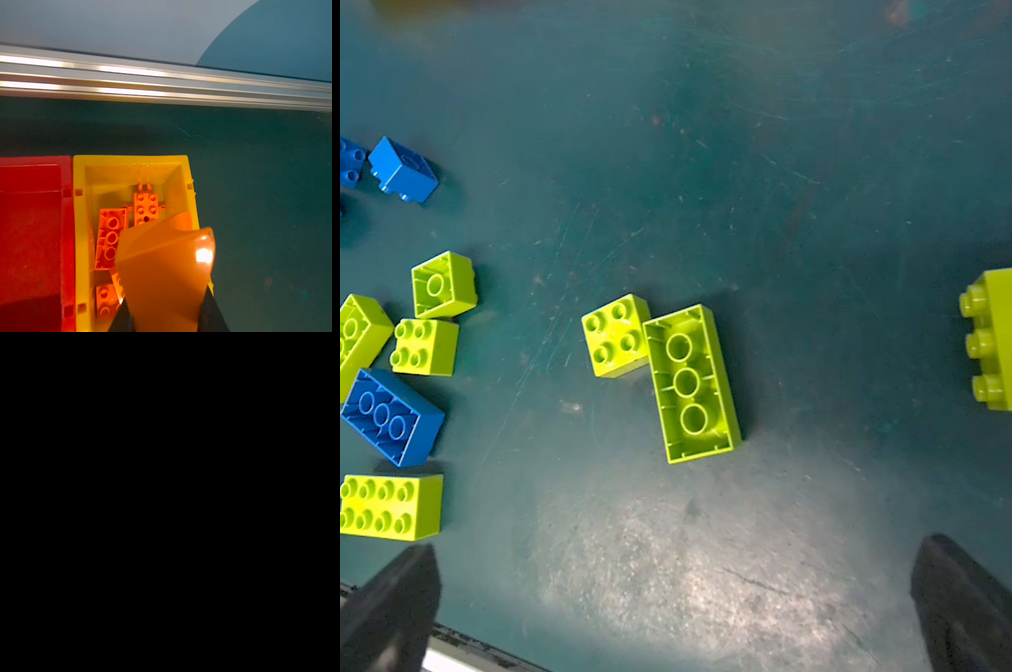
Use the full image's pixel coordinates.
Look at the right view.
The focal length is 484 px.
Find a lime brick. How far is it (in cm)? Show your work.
Location: (692, 382)
Edge pixels: (654, 391), (728, 375)
Apparent size = sqrt((728 - 654)**2 + (391 - 375)**2) = 76 px
True size ~ 3.6 cm
Depth = focal length * true size / apparent size = 484 * 3.6 / 76 = 22.9 cm
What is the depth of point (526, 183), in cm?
31.2
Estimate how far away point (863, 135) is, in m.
0.237
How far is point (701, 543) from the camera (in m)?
0.231
